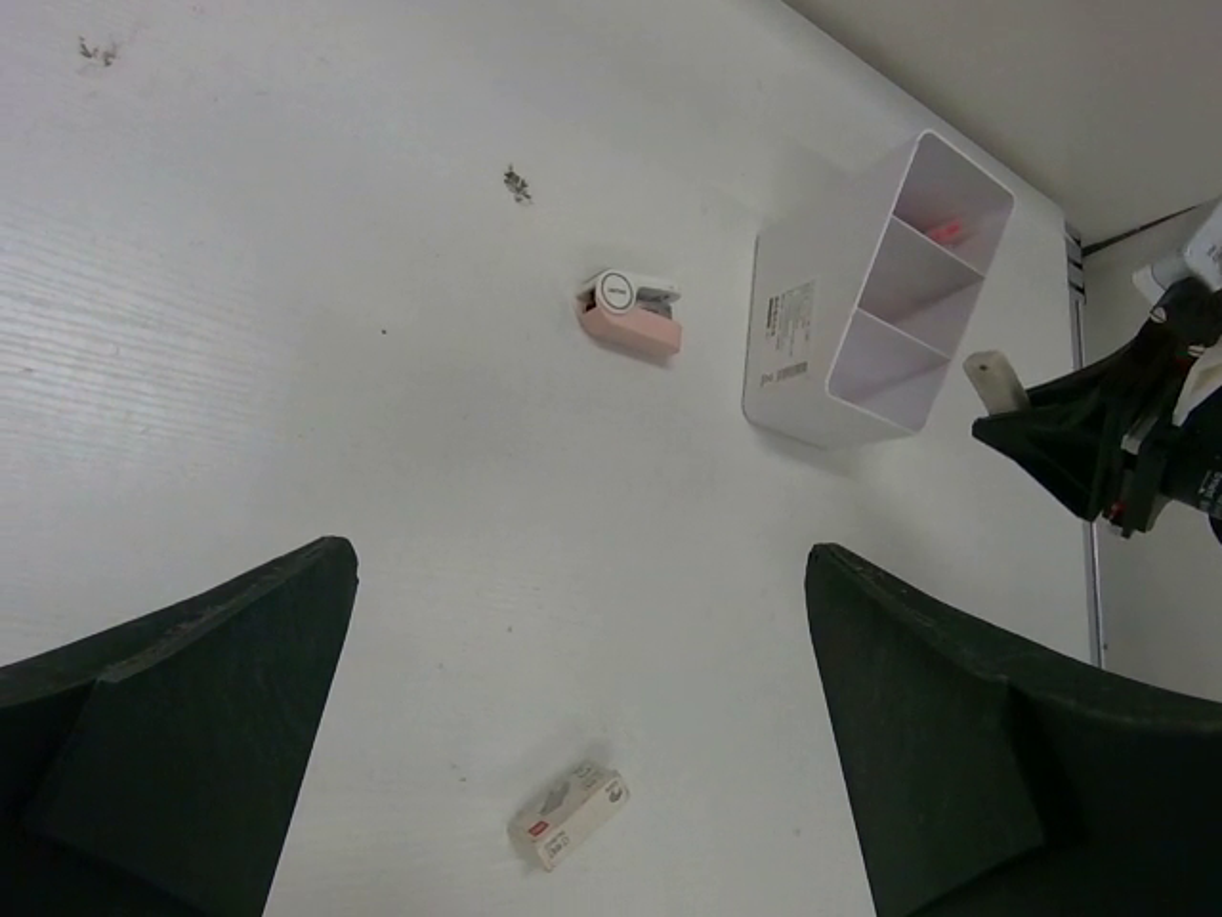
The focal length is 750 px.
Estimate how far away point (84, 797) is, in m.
0.073
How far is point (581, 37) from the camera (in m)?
0.464
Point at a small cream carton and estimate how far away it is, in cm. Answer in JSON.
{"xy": [569, 816], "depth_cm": 34.7}
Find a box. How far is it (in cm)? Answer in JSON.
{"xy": [793, 344], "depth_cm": 45.9}
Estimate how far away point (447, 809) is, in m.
0.345
